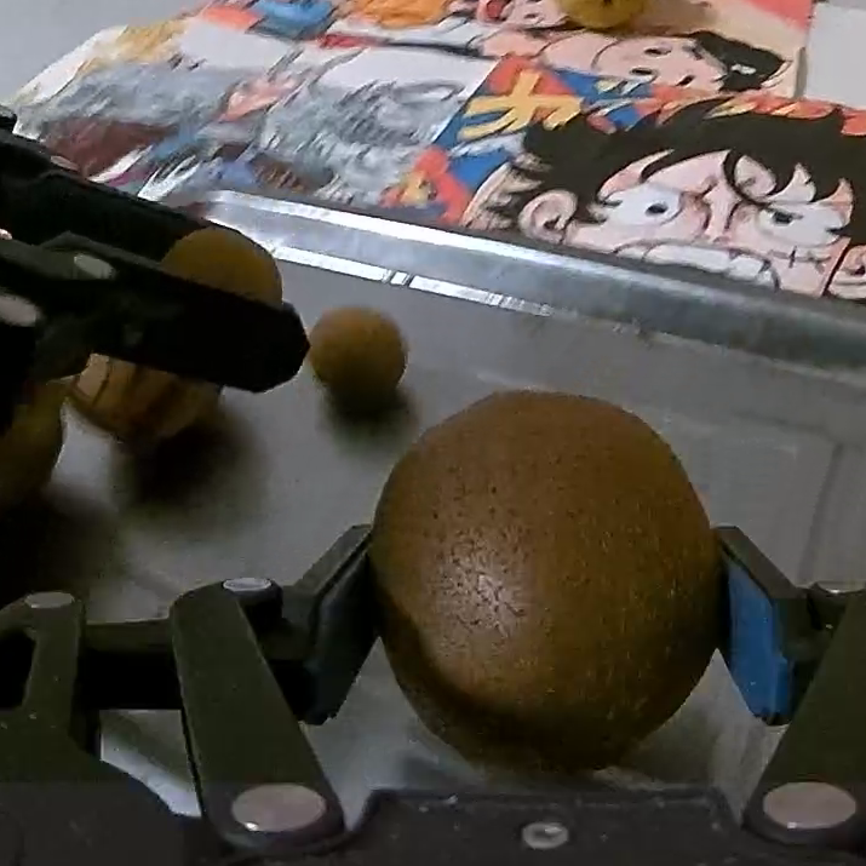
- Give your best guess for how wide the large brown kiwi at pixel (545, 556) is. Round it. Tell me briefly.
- The breadth of the large brown kiwi at pixel (545, 556) is about 5 centimetres.
